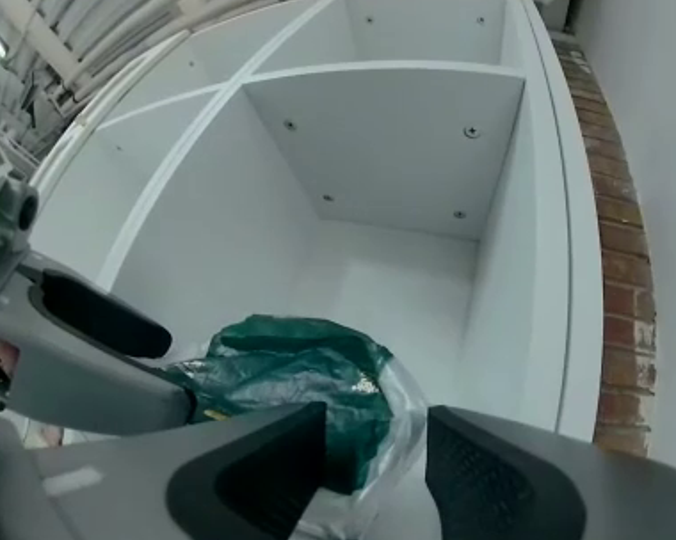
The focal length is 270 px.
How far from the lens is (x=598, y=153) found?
1.265 feet

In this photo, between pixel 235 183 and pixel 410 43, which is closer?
pixel 235 183

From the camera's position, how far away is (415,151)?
0.795ft

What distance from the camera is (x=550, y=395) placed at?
72 mm

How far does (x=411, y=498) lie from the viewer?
0.249 meters

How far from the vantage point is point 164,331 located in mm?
172

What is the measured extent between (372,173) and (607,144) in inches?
22.84

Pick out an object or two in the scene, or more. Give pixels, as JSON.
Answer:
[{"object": "pack", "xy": [296, 368]}]

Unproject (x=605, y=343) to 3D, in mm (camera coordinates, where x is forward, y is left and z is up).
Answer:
(273, -391, -110)

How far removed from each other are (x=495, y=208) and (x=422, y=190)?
0.088 metres

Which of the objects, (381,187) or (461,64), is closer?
(461,64)

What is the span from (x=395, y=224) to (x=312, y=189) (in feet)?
0.417

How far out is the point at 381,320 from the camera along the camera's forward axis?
33.7 cm

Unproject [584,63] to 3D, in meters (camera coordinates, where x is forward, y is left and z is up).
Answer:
(0.502, -0.741, 0.668)

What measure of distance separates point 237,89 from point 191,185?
0.349 ft

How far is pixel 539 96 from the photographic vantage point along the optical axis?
0.126 m

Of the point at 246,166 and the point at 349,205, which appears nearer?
the point at 246,166

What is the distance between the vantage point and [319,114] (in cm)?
24.2
